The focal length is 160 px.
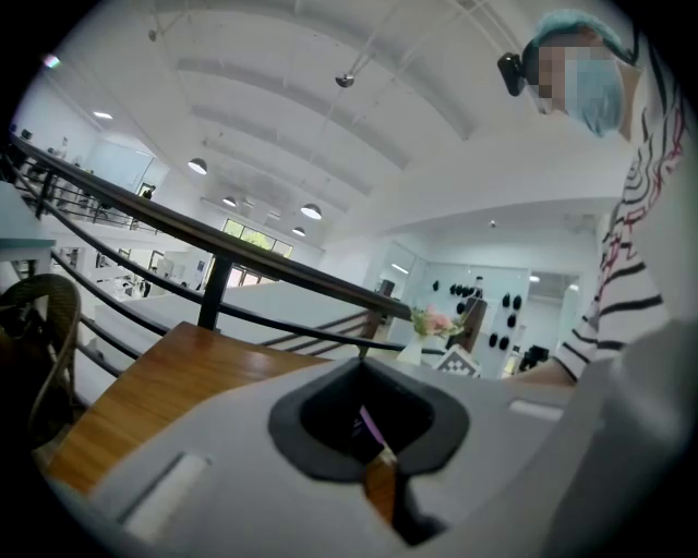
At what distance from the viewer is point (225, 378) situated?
29.5 centimetres

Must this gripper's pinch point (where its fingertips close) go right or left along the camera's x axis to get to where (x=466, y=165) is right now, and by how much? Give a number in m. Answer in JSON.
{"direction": "right", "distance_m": 1.733}

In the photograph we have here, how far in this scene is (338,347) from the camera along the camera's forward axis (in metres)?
2.01

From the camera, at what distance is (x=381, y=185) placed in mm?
4090

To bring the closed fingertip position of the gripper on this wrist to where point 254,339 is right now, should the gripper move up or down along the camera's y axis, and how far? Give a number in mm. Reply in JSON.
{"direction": "down", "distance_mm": 648}

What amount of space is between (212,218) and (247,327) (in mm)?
5765

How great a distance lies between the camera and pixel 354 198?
190.20 inches

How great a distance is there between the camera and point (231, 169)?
13.440 ft

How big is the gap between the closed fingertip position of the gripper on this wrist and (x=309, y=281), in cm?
54.5

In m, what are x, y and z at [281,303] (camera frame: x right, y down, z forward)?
(-0.916, 0.314, 1.918)

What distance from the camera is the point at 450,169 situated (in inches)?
89.04

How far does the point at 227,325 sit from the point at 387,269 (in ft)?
11.91

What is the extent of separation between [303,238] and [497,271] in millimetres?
6317

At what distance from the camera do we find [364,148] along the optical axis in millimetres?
3151

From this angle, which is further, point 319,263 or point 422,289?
point 319,263

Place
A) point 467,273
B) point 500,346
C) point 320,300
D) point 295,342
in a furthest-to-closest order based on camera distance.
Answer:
point 467,273 > point 500,346 > point 320,300 > point 295,342

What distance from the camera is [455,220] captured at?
2.18 m

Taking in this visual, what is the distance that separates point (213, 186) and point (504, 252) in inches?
355.75

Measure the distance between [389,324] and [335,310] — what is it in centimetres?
219.2

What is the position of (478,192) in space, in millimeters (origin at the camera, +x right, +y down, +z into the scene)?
(1640, -1159, 1770)

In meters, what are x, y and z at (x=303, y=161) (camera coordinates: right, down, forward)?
(-1.430, -3.182, 3.835)

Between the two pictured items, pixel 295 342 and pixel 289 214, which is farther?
pixel 289 214

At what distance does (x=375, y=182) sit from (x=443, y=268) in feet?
9.97

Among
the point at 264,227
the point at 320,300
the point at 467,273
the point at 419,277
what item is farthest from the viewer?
the point at 264,227

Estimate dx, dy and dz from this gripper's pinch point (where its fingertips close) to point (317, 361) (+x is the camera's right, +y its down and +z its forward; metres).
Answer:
(-0.146, 0.248, 0.441)

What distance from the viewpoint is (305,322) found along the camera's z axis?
200.6cm

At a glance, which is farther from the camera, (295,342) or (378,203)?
(378,203)
